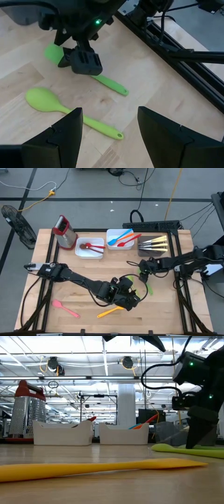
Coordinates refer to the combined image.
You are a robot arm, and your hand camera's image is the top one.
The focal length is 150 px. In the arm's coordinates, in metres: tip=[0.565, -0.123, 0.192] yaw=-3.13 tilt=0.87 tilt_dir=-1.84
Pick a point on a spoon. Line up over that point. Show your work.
Spoon: at (45, 100)
Where the gripper would land: (68, 142)
Gap right in the image ≈ -0.049 m
Gap up in the image ≈ 0.073 m
Image right, in the arm's axes = (cos(yaw), sin(yaw)) = (cos(-3.13), sin(-3.13)) = (-1.000, -0.012)
Image up, in the arm's axes = (-sin(yaw), cos(yaw)) = (0.012, -1.000)
Move = gap right × image right + gap up × image up = -0.049 × (-1.000, -0.012) + 0.073 × (0.012, -1.000) = (0.050, -0.072) m
New position = tip + move = (0.565, -0.123) + (0.050, -0.072) = (0.615, -0.195) m
Distance to move = √(0.050² + (-0.072)²) = 0.088 m
Lined up to begin with (within 0.02 m)? 0.088 ≥ 0.02, so no
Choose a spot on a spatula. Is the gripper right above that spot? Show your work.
Spatula: at (109, 83)
Where the gripper would land: (68, 142)
Gap right in the image ≈ 0.079 m
Gap up in the image ≈ 0.125 m
Image right, in the arm's axes = (cos(yaw), sin(yaw)) = (cos(-3.13), sin(-3.13)) = (-1.000, -0.012)
Image up, in the arm's axes = (-sin(yaw), cos(yaw)) = (0.012, -1.000)
Move = gap right × image right + gap up × image up = 0.079 × (-1.000, -0.012) + 0.125 × (0.012, -1.000) = (-0.077, -0.126) m
New position = tip + move = (0.565, -0.123) + (-0.077, -0.126) = (0.488, -0.249) m
Distance to move = √((-0.077)² + (-0.126)²) = 0.148 m
Lined up (within 0.02 m)? 0.148 ≥ 0.02, so no
